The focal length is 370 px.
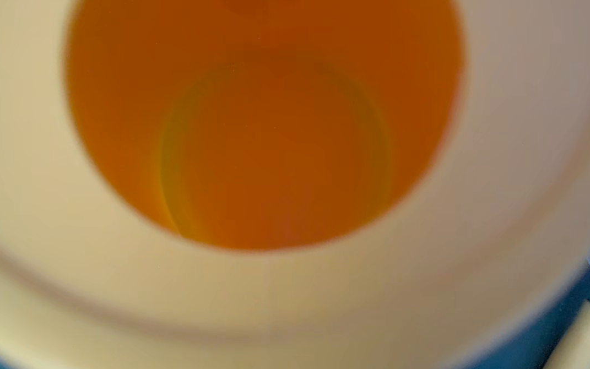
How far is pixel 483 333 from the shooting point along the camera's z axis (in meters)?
0.066

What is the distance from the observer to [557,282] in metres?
0.073

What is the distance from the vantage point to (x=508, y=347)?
0.994ft

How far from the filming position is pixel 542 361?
1.042 feet

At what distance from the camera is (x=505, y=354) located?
0.305 metres
